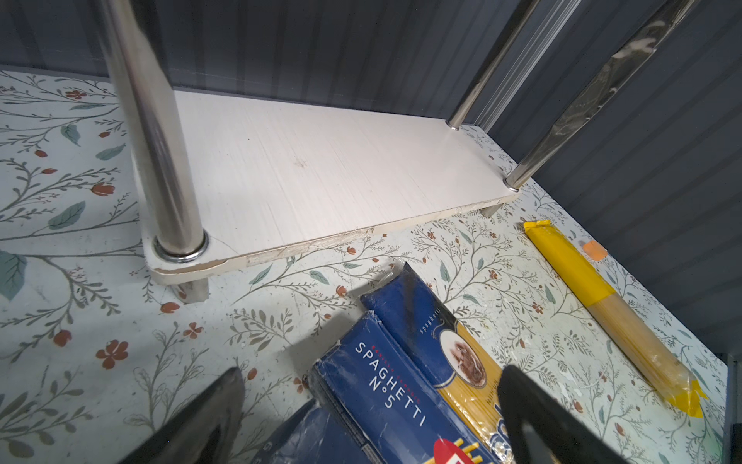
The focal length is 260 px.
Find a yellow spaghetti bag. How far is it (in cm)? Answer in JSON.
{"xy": [666, 372], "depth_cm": 33.8}
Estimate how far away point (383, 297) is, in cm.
25.6
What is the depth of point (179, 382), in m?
0.181
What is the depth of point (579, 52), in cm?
63.9
